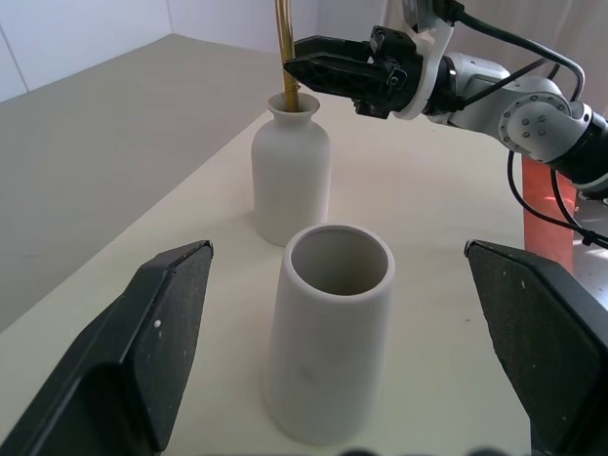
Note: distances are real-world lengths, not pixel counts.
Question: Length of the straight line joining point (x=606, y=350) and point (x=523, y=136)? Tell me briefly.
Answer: Roughly 32.3 centimeters.

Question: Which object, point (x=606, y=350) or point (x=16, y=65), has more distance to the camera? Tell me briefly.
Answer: Point (x=16, y=65).

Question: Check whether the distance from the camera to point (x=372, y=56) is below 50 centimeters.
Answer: Yes

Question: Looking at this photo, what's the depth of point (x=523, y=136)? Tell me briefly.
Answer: Looks like 33.1 centimeters.

